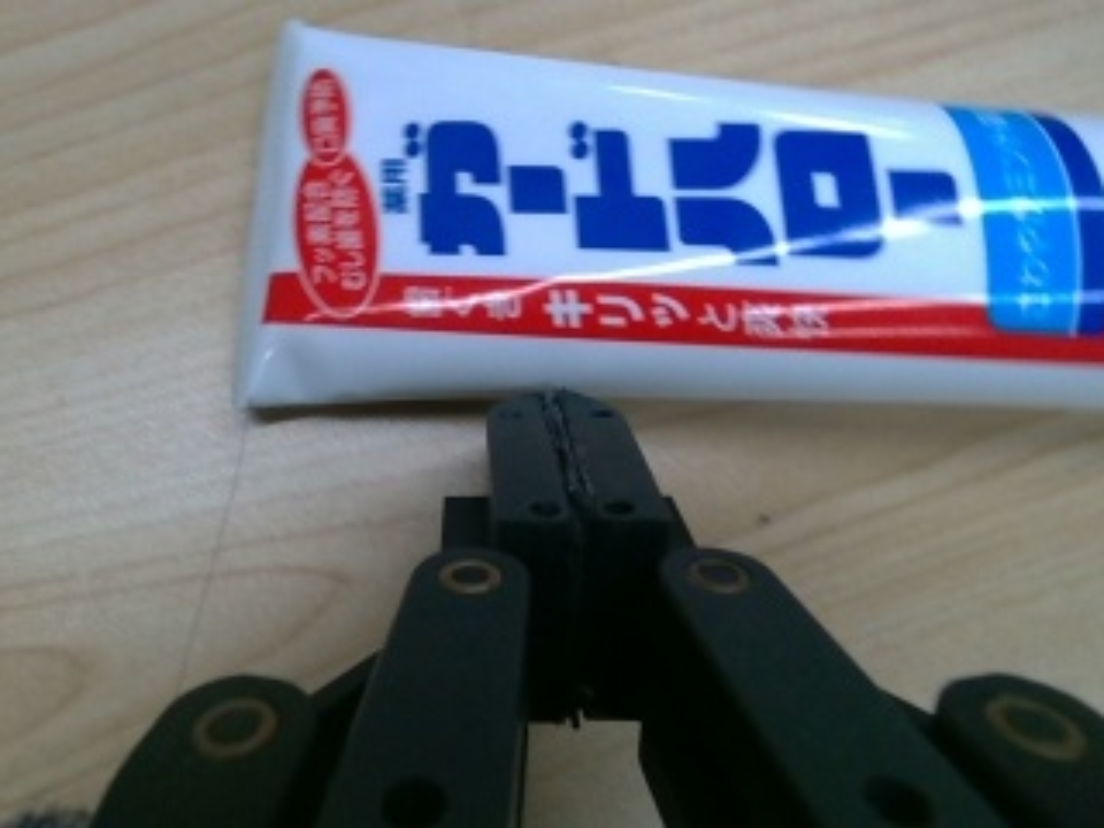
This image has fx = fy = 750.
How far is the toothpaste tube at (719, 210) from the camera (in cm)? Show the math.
Real size ~ 5.0 cm
Opposite edges: (719, 81), (719, 395)
Size in pixels = 395 - 81 = 314 px
Depth = focal length * real size / size in pixels = 750 * 5.0 / 314 = 11.9 cm
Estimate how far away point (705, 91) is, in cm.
11.7
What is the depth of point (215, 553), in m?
0.115
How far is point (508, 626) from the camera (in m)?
0.064
